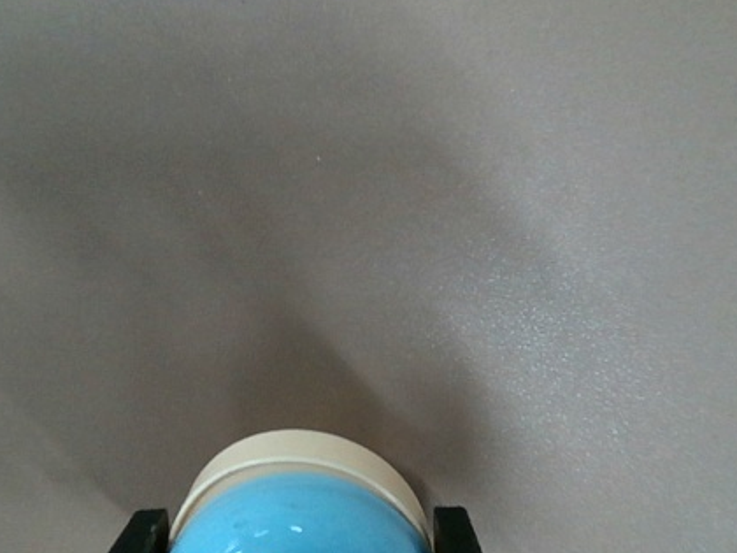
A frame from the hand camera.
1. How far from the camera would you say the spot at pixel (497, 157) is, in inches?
6.3 in
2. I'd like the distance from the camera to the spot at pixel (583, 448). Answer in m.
0.168 m
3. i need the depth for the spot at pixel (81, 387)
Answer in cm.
16.3 cm
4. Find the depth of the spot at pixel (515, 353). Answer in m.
0.165 m
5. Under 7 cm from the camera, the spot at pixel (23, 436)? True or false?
false
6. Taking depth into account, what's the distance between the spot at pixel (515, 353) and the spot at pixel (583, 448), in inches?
1.2 in
